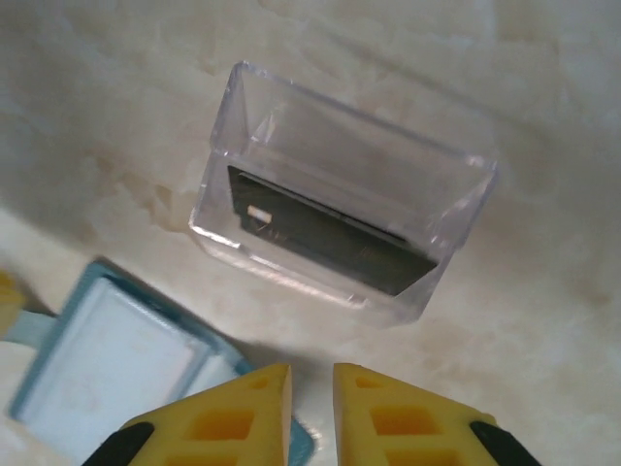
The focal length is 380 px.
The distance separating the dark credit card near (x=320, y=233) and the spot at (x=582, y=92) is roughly 153 millimeters.
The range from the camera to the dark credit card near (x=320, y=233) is 164 millimeters.
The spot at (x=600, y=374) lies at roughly 198 millimeters from the camera.
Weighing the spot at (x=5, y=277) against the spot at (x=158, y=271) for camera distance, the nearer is the spot at (x=5, y=277).
